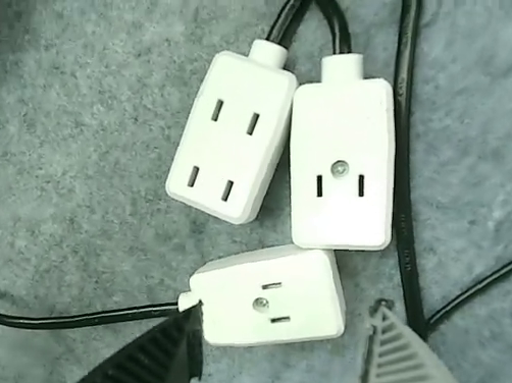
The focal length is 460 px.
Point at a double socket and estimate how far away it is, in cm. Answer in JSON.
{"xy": [228, 137], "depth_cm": 13.9}
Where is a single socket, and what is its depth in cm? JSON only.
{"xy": [342, 162], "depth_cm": 13.5}
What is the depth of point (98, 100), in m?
0.172
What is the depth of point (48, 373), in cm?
20.9
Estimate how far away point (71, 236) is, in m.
0.189
